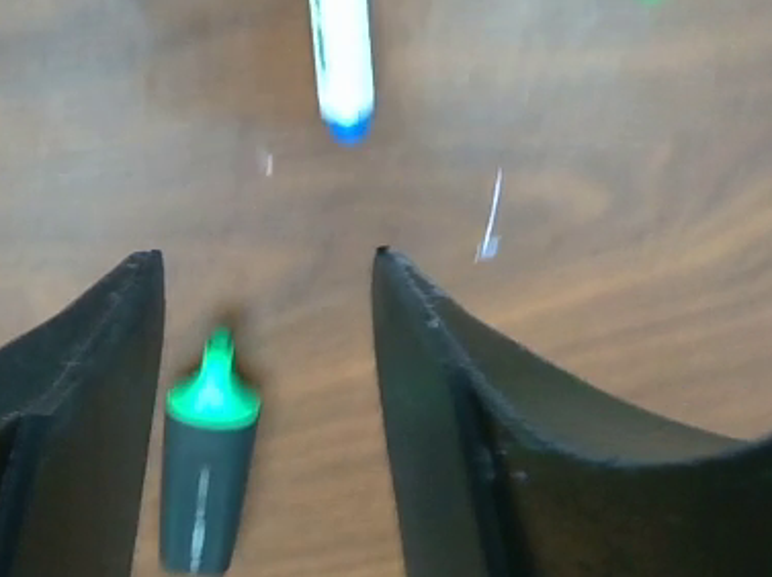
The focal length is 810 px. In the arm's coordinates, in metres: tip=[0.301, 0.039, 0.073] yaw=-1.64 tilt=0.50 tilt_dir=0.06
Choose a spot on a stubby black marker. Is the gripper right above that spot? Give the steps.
Stubby black marker: pixel (211, 410)
Going straight down, the gripper lands at: (284, 150)
Error right in the picture ~ -0.020 m
Error up in the picture ~ -0.075 m
Picture right, in the arm's axes = (cos(yaw), sin(yaw)) = (cos(-1.64), sin(-1.64)) = (-0.069, -0.998)
Picture up, in the arm's axes = (-sin(yaw), cos(yaw)) = (0.998, -0.069)
Move = error right * picture right + error up * picture up = -0.020 * (-0.069, -0.998) + (-0.075) * (0.998, -0.069) = (-0.073, 0.025) m
Target = tip + move = (0.301, 0.039) + (-0.073, 0.025) = (0.228, 0.064) m
Distance to move = sqrt((-0.073)**2 + 0.025**2) = 0.077 m
Lined up (within 0.02 m)? 0.077 >= 0.02, so no
